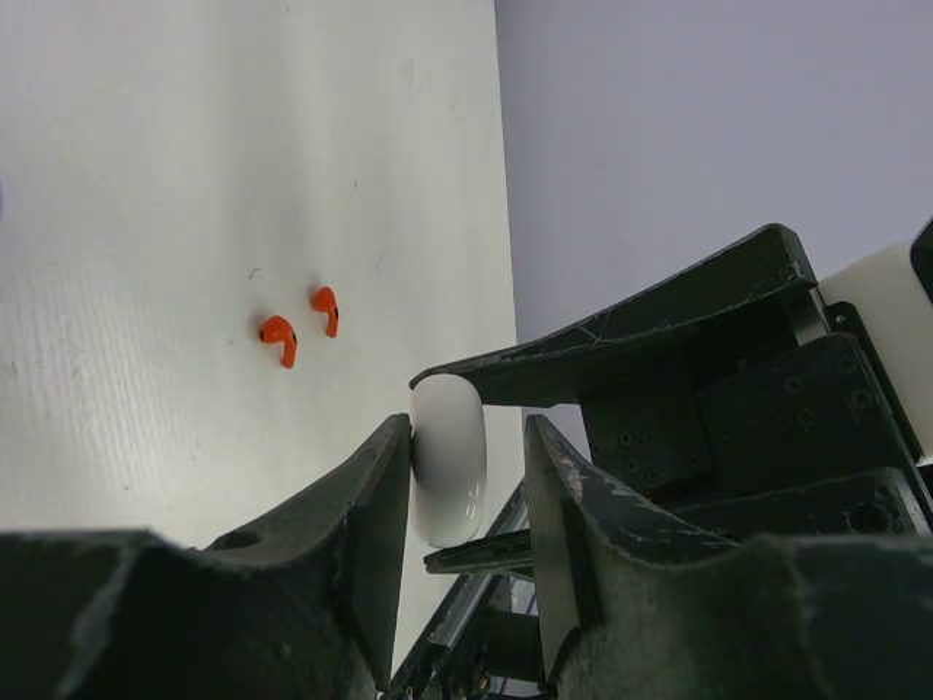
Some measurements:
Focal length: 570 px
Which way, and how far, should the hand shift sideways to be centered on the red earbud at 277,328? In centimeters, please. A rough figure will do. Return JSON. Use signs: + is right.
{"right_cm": -10}

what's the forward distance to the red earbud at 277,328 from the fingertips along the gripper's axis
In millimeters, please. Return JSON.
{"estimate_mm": 116}

